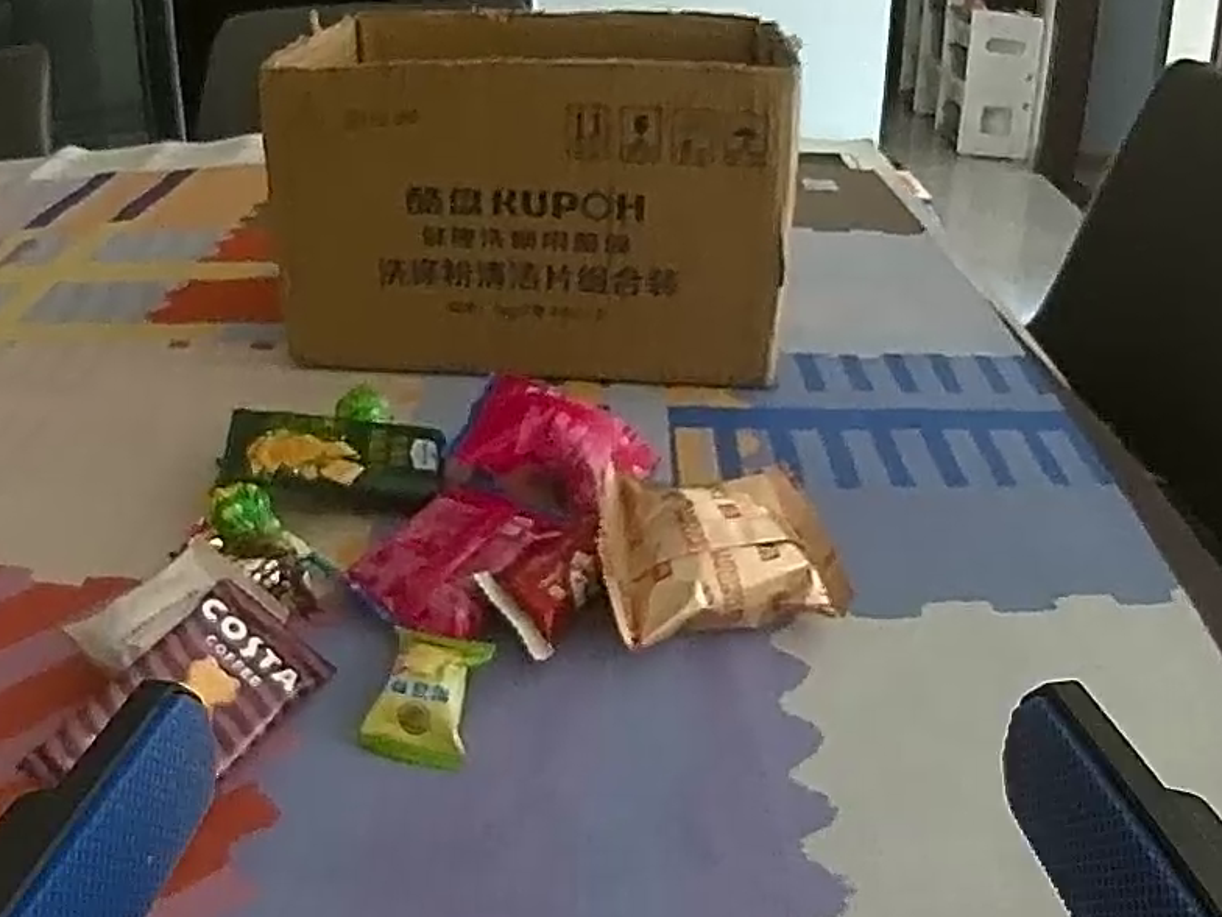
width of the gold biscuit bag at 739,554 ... 4.5 centimetres.
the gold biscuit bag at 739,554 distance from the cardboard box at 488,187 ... 19.3 centimetres.
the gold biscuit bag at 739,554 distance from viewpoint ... 29.3 centimetres.
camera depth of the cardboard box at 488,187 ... 39.5 centimetres.
